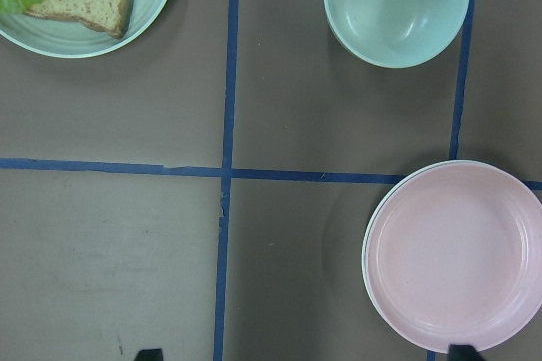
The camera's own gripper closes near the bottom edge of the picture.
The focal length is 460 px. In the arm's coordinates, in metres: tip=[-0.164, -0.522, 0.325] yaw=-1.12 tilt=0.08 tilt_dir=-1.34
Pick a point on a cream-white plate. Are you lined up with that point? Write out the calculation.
Cream-white plate: at (49, 38)
Spot straight below the gripper: (254, 206)
Gap right in the image ~ -0.195 m
Gap up in the image ~ 0.169 m
Image right, in the arm's axes = (cos(yaw), sin(yaw)) = (cos(-1.12), sin(-1.12)) = (0.436, -0.900)
Image up, in the arm's axes = (-sin(yaw), cos(yaw)) = (0.900, 0.436)
Move = gap right * image right + gap up * image up = -0.195 * (0.436, -0.900) + 0.169 * (0.900, 0.436) = (0.067, 0.249) m
Goal = tip + move = (-0.164, -0.522) + (0.067, 0.249) = (-0.097, -0.273) m
Distance to move = sqrt(0.067**2 + 0.249**2) = 0.258 m
Lined up (within 0.02 m)? 0.258 >= 0.02, so no
